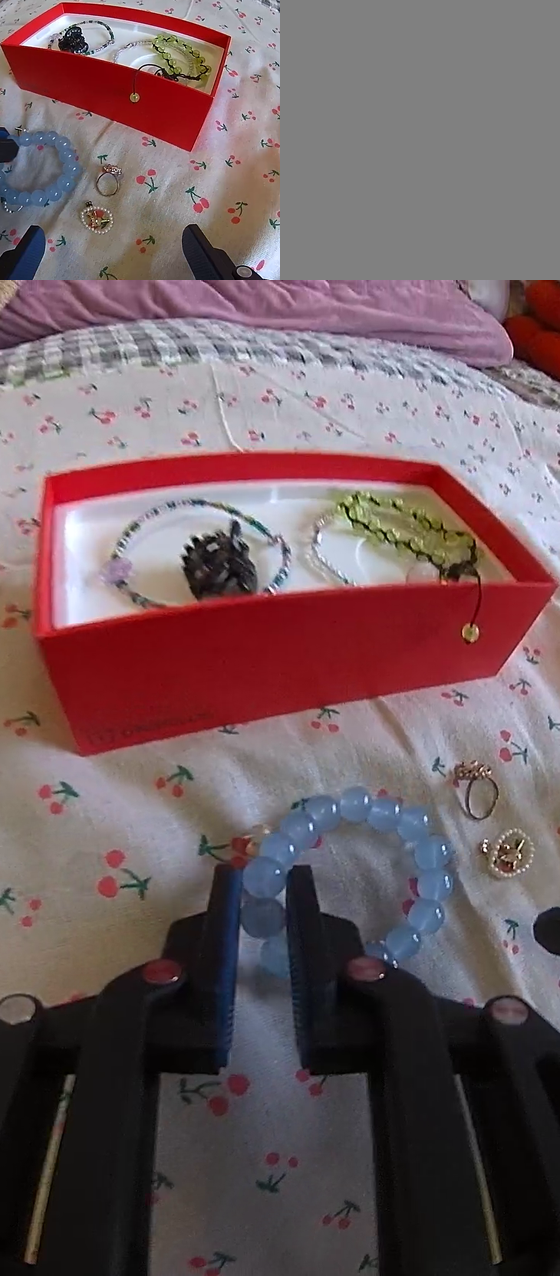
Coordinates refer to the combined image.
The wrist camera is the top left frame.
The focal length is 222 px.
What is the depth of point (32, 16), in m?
0.260
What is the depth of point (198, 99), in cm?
11.3
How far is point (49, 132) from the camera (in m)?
0.171
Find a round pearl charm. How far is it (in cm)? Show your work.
Pixel: (95, 220)
Edge pixels: (81, 211), (112, 226)
Apparent span = sqrt((112 - 81)^2 + (226 - 211)^2) = 34 px
Physical span ≈ 2.2 cm
Depth = focal length * physical span / apparent span = 222 * 2.2 / 34 = 14.4 cm
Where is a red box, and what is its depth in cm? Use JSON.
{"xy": [113, 104], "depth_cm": 15.4}
